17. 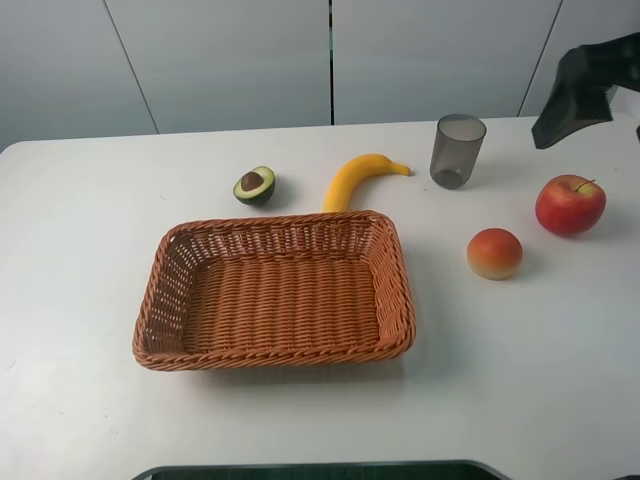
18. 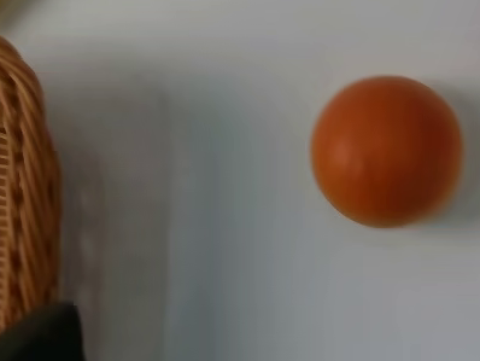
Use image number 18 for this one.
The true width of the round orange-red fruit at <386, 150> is 2.7 inches.
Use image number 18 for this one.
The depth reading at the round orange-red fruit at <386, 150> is 12.4 inches.
